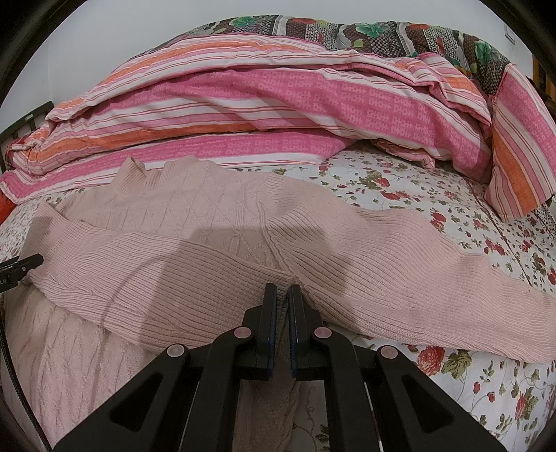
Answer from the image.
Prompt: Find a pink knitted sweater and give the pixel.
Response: (x=195, y=208)

